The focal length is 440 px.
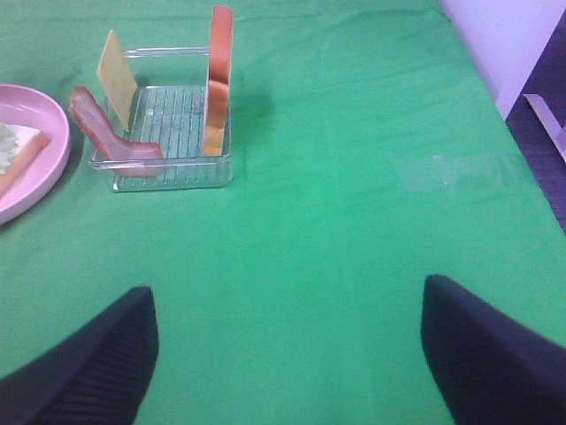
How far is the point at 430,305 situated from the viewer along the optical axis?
0.11 m

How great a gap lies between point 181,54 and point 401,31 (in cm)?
32.4

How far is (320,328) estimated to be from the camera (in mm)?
364

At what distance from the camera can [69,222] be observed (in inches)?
16.78

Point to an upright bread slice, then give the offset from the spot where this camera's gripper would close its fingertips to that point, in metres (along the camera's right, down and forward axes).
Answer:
(218, 80), offset (-0.059, -0.140, 0.291)

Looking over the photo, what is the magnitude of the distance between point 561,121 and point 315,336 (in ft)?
5.23

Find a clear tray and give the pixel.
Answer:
(169,173)

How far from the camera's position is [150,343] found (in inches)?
4.44

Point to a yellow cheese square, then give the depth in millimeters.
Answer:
(118, 66), 504 millimeters

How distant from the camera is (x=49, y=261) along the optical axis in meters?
0.40

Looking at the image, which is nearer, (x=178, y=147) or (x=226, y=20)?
(x=226, y=20)

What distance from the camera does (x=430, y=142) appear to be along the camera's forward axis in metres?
0.51

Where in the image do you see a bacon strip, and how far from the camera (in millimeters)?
(102, 124), 442 millimeters

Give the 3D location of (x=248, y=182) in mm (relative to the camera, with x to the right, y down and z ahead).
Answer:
(-36, -15, 463)

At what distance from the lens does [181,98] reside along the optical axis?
0.55 m

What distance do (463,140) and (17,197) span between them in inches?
18.87

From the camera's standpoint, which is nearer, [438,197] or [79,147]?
[438,197]

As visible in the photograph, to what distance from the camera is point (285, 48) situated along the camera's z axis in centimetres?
62.1

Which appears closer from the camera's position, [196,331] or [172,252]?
[196,331]

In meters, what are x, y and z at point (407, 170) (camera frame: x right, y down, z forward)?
(0.134, -0.029, 0.478)

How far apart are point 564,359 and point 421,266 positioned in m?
0.34
